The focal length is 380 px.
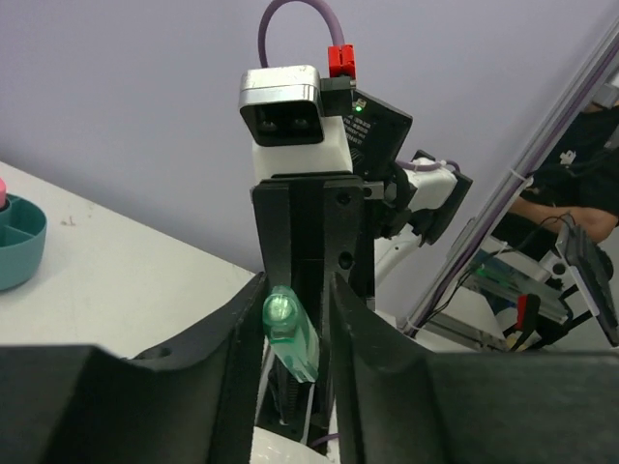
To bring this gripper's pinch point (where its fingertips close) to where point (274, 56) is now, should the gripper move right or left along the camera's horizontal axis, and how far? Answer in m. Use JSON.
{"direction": "left", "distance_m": 0.066}

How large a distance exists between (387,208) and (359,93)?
11.0cm

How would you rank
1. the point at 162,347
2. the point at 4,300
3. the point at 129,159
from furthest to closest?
the point at 129,159 > the point at 4,300 > the point at 162,347

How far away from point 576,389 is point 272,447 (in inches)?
21.86

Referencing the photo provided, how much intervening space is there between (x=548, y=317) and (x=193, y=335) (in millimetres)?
1456

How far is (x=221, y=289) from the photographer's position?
0.746 meters

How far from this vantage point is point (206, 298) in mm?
708

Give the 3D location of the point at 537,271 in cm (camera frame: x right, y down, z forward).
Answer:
(46.0, 7.5, 77.6)

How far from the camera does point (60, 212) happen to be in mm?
737

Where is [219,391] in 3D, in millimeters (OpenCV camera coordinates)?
(-17, 27, 65)

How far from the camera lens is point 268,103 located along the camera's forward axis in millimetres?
187

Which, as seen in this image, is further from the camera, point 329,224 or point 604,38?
point 604,38

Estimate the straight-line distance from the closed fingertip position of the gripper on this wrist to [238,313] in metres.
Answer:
0.051

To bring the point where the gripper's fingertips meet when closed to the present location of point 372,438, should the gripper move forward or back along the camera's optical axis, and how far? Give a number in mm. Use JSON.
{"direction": "back", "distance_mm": 92}

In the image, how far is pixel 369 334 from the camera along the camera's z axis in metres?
0.085

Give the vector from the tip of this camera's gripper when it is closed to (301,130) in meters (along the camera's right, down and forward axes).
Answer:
(0.000, -0.082, 0.059)

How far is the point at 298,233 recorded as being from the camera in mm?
224

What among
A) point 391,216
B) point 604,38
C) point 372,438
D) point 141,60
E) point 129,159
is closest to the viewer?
point 372,438

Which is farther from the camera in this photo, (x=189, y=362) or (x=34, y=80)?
(x=34, y=80)

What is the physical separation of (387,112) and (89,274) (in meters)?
0.592

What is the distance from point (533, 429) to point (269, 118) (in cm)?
18.9

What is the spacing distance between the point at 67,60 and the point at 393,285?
81.6 cm

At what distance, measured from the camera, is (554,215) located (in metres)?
0.750

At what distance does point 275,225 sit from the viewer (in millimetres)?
209

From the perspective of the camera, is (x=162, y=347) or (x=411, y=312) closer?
(x=162, y=347)

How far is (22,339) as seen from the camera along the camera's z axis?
1.628 feet

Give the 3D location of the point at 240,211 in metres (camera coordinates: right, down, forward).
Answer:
(-0.164, -0.051, 0.822)
